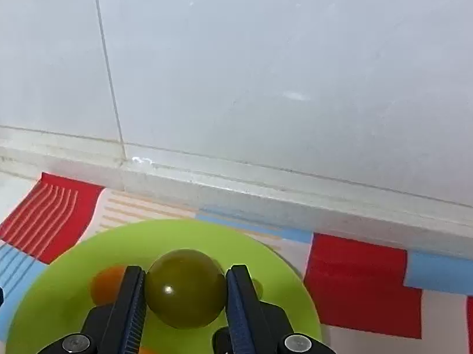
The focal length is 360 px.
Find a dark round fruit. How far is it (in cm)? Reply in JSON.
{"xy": [185, 287], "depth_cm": 10.1}
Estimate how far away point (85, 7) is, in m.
0.259
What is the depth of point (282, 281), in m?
0.245
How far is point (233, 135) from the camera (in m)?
0.282
